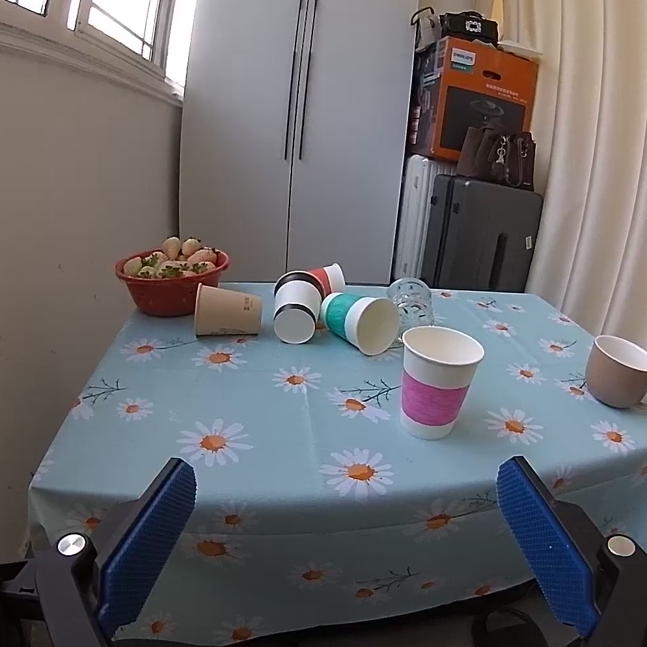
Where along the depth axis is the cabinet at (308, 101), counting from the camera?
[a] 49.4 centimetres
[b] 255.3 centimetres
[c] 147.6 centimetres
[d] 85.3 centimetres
c
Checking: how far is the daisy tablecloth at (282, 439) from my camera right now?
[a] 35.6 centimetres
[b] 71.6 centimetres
a
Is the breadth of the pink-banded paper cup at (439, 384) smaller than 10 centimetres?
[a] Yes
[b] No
a
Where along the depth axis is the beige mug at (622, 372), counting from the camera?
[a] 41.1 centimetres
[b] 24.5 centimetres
a
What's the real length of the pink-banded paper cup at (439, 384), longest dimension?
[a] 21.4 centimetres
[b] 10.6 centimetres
b
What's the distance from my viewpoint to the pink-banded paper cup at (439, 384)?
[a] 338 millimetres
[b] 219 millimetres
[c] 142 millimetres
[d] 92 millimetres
a
